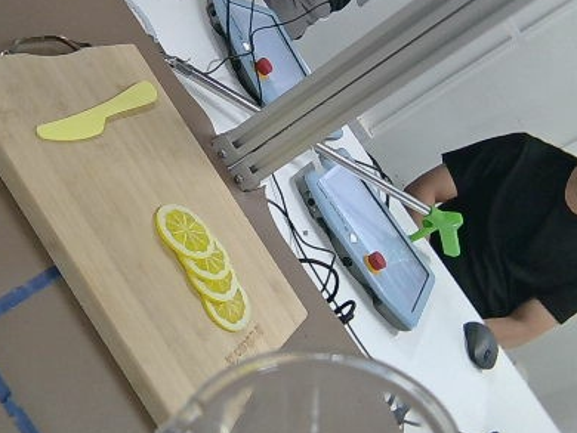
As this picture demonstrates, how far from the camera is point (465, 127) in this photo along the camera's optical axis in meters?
2.554

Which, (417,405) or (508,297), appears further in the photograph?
(508,297)

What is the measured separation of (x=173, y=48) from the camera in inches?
39.28

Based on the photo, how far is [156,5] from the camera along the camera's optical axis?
1.019m

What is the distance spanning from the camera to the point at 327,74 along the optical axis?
656 millimetres

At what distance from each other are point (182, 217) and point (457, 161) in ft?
4.312

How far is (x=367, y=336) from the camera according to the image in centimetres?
102.4

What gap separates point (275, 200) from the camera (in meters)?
1.014

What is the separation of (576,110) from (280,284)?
6.705ft

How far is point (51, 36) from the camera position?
596 millimetres

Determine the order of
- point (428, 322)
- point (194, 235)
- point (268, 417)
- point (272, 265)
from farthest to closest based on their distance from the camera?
point (428, 322) > point (272, 265) > point (194, 235) > point (268, 417)

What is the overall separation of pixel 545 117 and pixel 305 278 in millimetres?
1955

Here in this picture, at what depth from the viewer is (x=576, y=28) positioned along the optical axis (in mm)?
2329

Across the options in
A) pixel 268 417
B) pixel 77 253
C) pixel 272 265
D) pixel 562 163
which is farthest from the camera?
pixel 562 163

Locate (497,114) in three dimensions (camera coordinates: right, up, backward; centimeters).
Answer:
(75.3, 37.0, -250.1)

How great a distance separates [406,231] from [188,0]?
23.56 inches

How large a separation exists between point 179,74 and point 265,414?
842mm

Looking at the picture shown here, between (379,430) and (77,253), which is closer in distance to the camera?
(379,430)

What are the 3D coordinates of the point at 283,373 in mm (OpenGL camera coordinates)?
(-1, -36, -162)

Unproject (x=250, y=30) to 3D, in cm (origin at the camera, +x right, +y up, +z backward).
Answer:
(-6.6, 32.6, -117.7)

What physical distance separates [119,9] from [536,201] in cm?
128.0

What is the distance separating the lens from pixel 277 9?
1.448 m

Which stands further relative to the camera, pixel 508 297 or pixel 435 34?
pixel 508 297
